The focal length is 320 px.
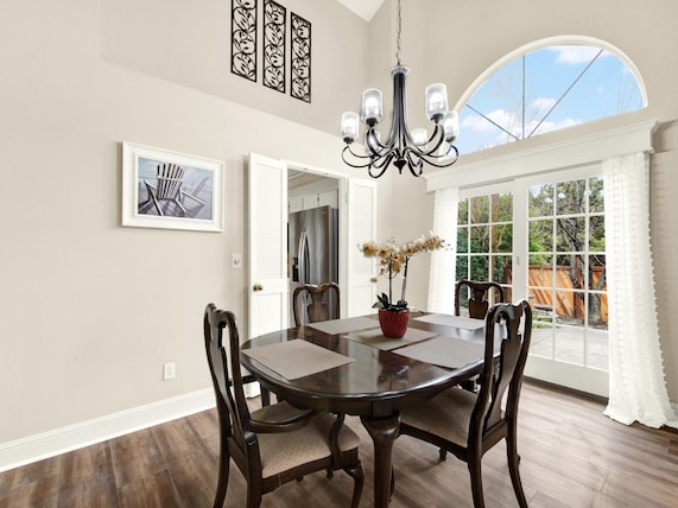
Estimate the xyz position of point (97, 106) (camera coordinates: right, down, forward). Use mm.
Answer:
(-1615, -993, 2186)

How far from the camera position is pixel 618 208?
2.41m

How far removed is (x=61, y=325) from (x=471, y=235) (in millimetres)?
3604

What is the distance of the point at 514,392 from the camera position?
4.77 ft

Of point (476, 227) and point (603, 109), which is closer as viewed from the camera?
point (603, 109)

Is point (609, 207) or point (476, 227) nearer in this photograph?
point (609, 207)

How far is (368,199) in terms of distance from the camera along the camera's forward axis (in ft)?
12.7

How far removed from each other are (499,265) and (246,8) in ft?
11.5

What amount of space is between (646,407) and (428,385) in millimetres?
2235

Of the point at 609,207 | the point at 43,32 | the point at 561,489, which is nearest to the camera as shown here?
the point at 561,489

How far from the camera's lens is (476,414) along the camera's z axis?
1305 mm

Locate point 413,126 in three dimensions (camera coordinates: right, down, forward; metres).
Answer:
(0.95, -1.61, 4.02)

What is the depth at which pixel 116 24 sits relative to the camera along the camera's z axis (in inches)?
93.6

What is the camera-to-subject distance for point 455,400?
5.39 feet

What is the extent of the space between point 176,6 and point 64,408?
3094 mm

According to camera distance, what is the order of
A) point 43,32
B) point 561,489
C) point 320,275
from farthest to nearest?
point 320,275
point 43,32
point 561,489

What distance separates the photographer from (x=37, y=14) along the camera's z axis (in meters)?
2.00

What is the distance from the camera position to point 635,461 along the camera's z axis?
6.06 ft

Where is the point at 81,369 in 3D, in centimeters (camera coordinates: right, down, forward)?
(-170, 76, 215)

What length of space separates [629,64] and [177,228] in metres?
3.83

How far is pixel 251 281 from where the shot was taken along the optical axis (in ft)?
9.27

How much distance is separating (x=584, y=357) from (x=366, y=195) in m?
2.65

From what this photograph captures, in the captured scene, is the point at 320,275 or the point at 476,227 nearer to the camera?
the point at 476,227
